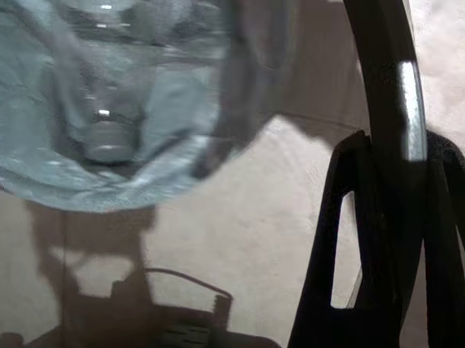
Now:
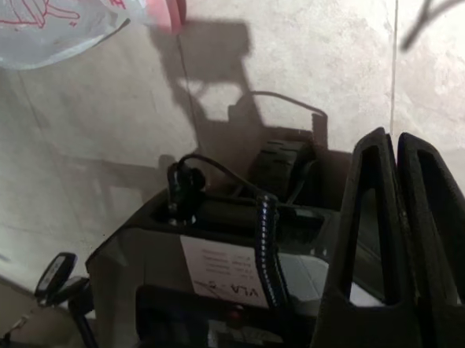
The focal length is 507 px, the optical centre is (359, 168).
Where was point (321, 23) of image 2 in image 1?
[243, 209]
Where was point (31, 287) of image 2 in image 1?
out of view
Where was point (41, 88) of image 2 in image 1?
out of view
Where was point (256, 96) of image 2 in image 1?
[151, 273]
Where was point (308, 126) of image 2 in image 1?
[208, 306]
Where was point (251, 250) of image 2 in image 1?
out of view
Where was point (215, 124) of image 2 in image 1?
[92, 300]
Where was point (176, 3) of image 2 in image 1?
hidden
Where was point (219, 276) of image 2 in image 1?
out of view
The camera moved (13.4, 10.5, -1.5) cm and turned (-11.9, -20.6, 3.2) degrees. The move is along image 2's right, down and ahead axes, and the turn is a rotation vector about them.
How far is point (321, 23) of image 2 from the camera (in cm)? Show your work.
Same point in image 1: (243, 209)
Lens distortion: small
With the camera's turn undone = (243, 209) rotated by (11.9, 20.6, -3.2) degrees = (428, 104)
Disparity in x = 428 − 321 = 107 px
Pixels from centre = 428 − 359 = 69 px
Depth = (focal length × move right − pixels from centre × move ahead) / disparity = (507 × 13.4 − 69 × (-1.5)) / 107 = (6793.8 − (-103.5)) / 107 = 6897.3 / 107 = 64.5 cm
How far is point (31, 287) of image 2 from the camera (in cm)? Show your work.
Same point in image 1: out of view, so can't triangulate
Depth by eye ≈ 117.7 cm
